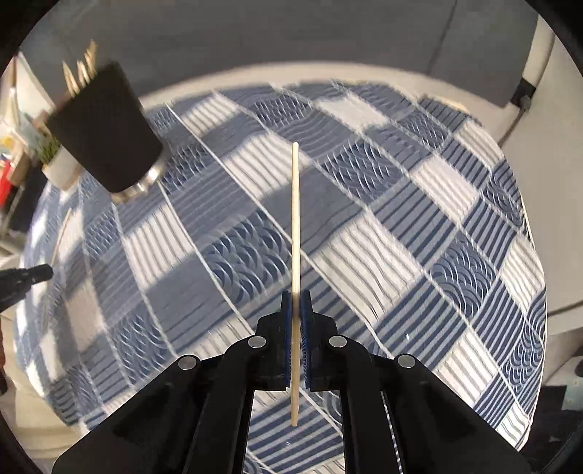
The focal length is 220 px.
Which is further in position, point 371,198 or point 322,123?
point 322,123

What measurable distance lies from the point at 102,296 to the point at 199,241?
6.17 inches

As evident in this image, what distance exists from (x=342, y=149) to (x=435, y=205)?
0.127 metres

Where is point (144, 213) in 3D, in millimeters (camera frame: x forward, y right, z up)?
(237, -184, 37)

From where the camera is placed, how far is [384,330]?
6.64 inches

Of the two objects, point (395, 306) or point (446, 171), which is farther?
point (446, 171)

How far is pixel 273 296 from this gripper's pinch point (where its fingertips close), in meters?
0.062

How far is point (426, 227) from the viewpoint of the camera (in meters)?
0.201

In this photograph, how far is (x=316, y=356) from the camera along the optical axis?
7.5cm

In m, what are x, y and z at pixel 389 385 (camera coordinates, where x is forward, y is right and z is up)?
(0.061, 0.034, -0.050)

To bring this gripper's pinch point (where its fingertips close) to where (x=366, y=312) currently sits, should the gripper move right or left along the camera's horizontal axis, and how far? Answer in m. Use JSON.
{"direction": "right", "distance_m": 0.063}

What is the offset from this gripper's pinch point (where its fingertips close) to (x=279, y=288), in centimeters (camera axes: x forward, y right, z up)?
(6.1, -1.1, -0.3)

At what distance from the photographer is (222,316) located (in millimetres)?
184

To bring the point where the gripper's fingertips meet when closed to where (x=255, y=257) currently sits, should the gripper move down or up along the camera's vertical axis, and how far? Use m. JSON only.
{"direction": "up", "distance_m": 0.023}

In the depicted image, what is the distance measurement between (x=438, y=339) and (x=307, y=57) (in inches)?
18.97

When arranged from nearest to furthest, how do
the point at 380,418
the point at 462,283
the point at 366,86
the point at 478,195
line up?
the point at 380,418 < the point at 462,283 < the point at 478,195 < the point at 366,86

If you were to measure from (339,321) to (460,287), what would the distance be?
0.431 ft

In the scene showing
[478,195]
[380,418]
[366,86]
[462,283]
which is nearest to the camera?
[380,418]

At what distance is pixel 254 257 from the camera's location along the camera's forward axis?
0.668 ft

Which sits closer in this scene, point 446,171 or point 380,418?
point 380,418

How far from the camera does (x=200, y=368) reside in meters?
0.064

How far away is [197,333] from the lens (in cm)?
17.9

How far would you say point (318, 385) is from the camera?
6.5cm

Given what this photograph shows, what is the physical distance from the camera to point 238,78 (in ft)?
1.197

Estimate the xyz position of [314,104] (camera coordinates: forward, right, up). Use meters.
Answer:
(0.284, 0.034, 0.203)

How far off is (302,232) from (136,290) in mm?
190

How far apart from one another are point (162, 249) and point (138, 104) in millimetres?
172
